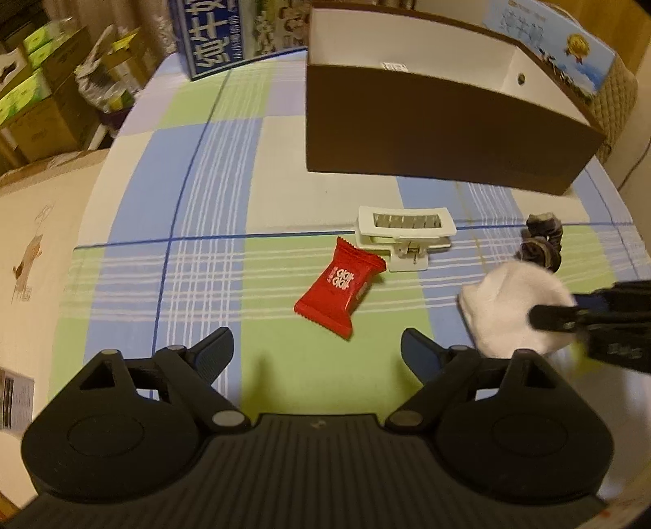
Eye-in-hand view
Give me the range from the camera to the spot at (418, 282). ~24.3 centimeters
What's the distance from my viewpoint to the spot at (149, 276)? ~23.5 centimeters
Would you say the spot at (296, 80) sits under 31 centimeters away from the camera? Write 1 for yes and 0 for no. 0
closer to camera: the spot at (554, 374) or the spot at (103, 272)? The spot at (554, 374)
From the camera, how far is the spot at (556, 340)? ~16.9 centimeters
camera to the spot at (426, 52) distance pls ~36.9 centimeters
Between the spot at (554, 374) and the spot at (296, 80), how far is it? ~44.7 centimeters
Using depth, how far is the spot at (103, 272) from the spot at (149, 276)? ~5.5 centimeters
